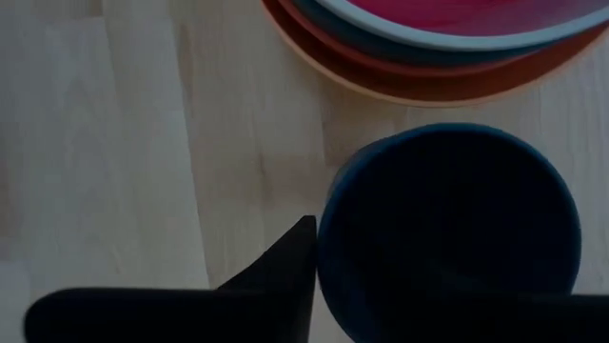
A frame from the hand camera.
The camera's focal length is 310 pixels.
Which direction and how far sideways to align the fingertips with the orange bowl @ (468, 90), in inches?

That's 2.1 in to the right.

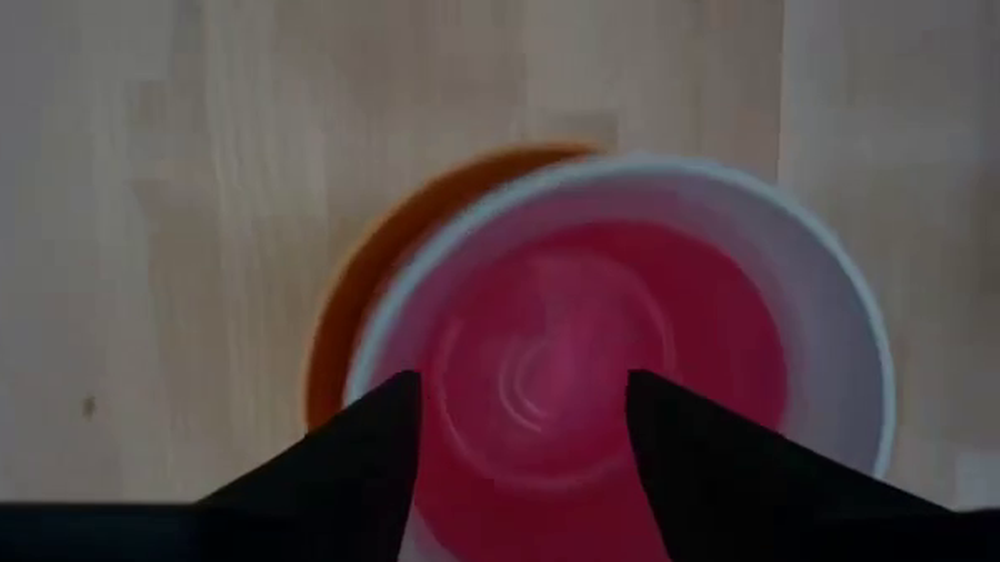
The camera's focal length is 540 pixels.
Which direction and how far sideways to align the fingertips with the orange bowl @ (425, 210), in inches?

That's 1.0 in to the left.

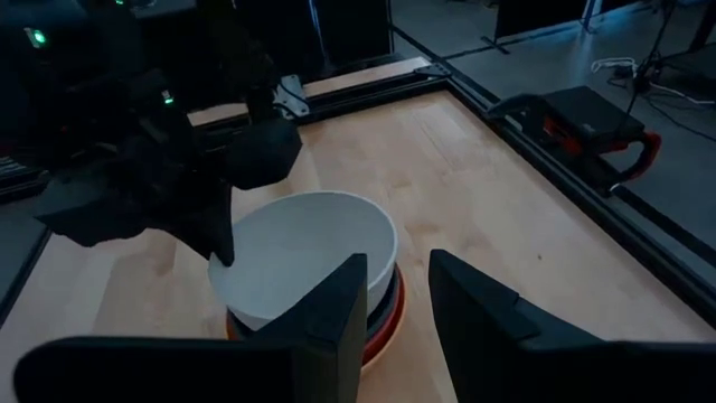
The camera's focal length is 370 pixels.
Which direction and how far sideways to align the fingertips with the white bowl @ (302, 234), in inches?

That's 2.6 in to the left.

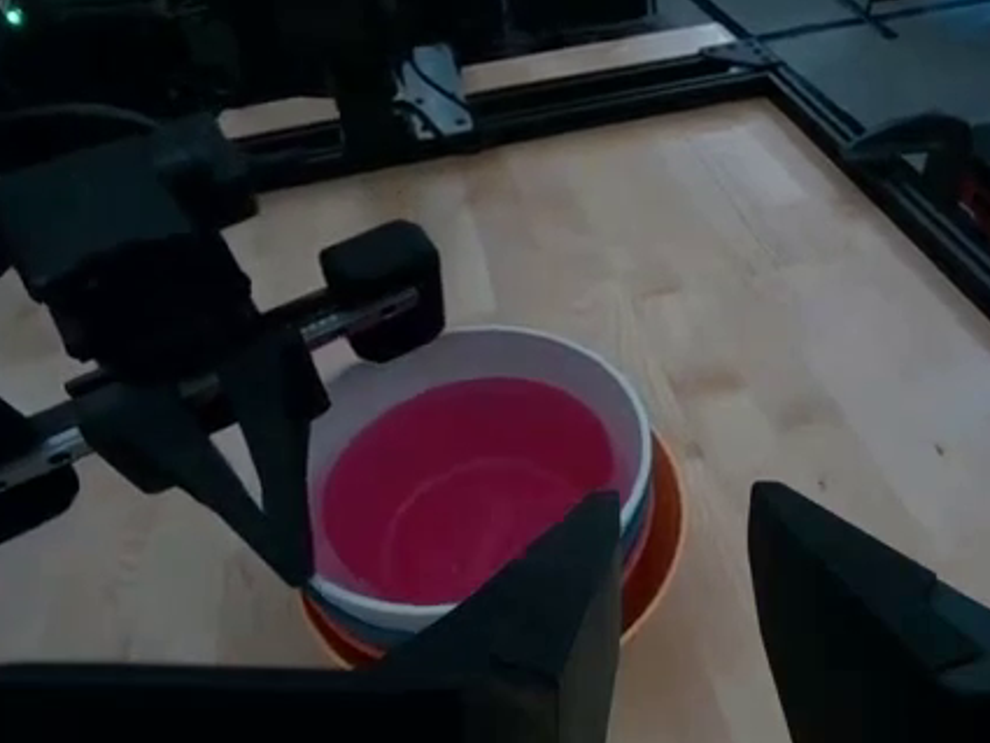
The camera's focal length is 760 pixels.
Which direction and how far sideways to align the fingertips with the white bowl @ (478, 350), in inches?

That's 2.7 in to the left.

